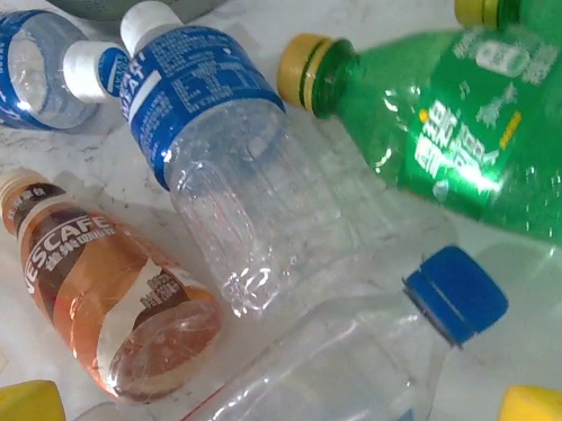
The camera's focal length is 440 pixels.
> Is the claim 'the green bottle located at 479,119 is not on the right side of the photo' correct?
no
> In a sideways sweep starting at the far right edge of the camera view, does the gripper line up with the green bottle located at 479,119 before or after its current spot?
before
